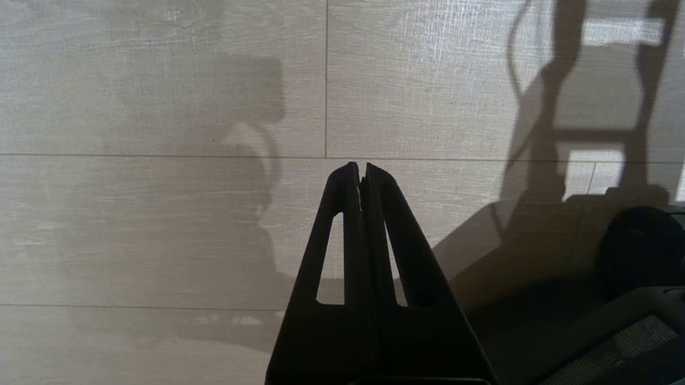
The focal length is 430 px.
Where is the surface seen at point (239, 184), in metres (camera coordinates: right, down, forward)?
(-0.111, -0.009, 0.454)

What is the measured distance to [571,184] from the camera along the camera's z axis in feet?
1.525

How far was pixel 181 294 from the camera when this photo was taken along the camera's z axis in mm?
506

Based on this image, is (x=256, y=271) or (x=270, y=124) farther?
(x=256, y=271)

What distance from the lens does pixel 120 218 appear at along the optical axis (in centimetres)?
46.6

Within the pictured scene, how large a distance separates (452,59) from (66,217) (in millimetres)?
448

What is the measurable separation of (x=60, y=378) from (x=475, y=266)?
1.851ft

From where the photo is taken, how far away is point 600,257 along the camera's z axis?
0.494 m

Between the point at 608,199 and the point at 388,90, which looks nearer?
the point at 388,90

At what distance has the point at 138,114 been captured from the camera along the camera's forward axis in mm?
422

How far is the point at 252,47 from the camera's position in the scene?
401 mm

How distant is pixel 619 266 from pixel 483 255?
136 mm

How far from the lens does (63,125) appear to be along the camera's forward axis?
16.72 inches

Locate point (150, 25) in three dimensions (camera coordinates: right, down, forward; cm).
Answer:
(-18.0, -15.8, 39.1)

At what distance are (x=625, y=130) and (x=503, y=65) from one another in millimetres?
149

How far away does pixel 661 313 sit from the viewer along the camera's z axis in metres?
0.290

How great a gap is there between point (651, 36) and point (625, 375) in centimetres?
31.3

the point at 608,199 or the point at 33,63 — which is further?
the point at 608,199

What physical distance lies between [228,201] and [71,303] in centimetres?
25.4

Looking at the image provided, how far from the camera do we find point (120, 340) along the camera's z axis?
1.739ft

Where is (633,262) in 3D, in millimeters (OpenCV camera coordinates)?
(291, 70, 437)
